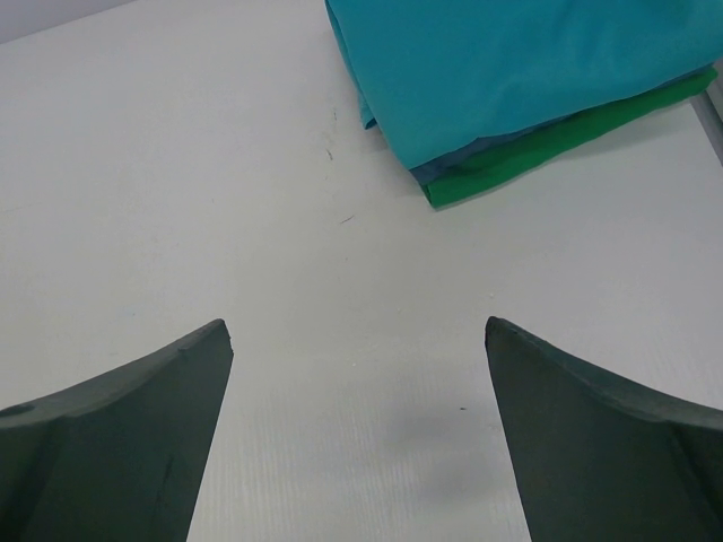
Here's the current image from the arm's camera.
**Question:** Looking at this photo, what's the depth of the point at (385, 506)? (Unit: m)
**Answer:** Approximately 0.296 meters.

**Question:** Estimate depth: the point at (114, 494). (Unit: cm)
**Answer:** Approximately 8.0 centimeters.

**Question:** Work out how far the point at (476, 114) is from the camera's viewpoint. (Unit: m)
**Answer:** Approximately 0.282 meters.

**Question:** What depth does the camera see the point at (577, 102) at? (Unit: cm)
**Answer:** Approximately 27.1 centimeters.

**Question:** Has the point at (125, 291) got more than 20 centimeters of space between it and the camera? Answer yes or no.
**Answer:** Yes.

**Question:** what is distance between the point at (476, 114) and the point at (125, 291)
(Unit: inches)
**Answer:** Approximately 13.0 inches.

